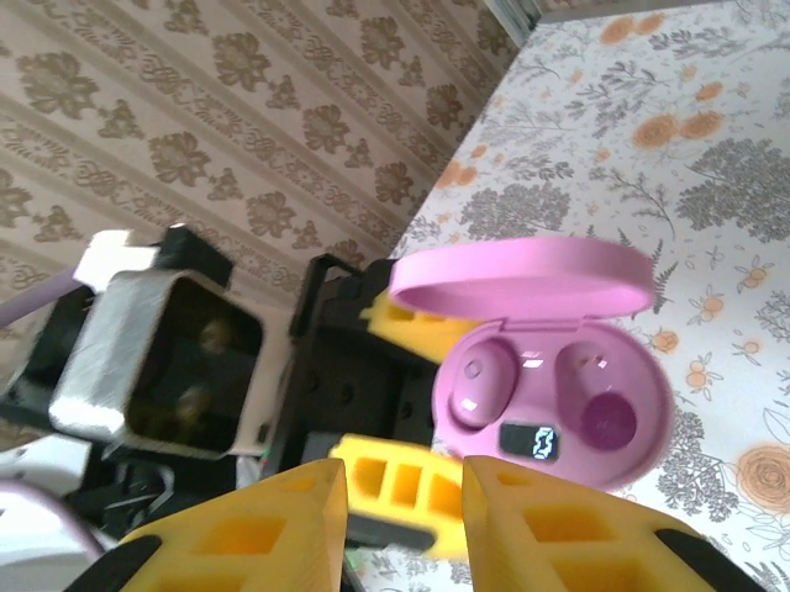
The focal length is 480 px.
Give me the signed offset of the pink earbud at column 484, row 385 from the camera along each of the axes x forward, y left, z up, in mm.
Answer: [119, -21, -22]
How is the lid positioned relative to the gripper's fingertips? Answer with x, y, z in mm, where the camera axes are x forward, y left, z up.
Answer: [-2, -18, 39]
